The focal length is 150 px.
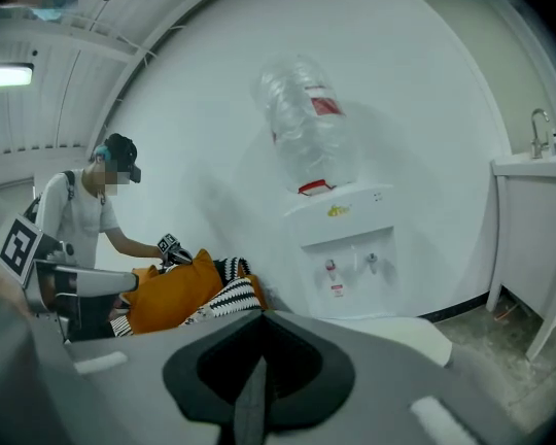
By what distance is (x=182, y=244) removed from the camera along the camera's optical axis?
1.023 m

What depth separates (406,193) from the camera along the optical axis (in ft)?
1.836

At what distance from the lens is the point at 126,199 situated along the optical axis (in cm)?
123.0

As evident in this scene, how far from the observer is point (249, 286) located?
0.730 m

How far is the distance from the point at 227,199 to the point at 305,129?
1.889 feet

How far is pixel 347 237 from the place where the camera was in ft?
1.231

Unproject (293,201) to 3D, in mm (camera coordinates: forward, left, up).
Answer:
(714, -74, 97)

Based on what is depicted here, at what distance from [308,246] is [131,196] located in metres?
1.766

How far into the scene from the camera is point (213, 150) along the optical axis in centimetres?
80.0

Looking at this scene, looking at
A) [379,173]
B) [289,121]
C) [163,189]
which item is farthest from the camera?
[163,189]

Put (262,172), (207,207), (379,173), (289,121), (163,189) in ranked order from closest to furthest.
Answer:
(289,121), (379,173), (262,172), (207,207), (163,189)

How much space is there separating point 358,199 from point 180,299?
71.7 centimetres

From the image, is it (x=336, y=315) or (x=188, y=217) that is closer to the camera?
(x=336, y=315)

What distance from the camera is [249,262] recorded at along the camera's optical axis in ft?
2.811

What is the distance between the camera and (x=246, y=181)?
772 mm

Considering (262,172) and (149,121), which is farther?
(149,121)

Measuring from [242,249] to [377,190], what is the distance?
2.353 ft

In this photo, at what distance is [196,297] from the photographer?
594mm

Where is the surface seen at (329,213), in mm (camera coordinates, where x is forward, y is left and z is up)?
(374, -127, 22)

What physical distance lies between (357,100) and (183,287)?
43.13 inches

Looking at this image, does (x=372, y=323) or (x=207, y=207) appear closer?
(x=372, y=323)

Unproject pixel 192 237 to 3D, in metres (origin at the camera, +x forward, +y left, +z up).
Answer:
(0.975, 0.591, -0.098)

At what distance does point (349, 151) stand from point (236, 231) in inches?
26.26
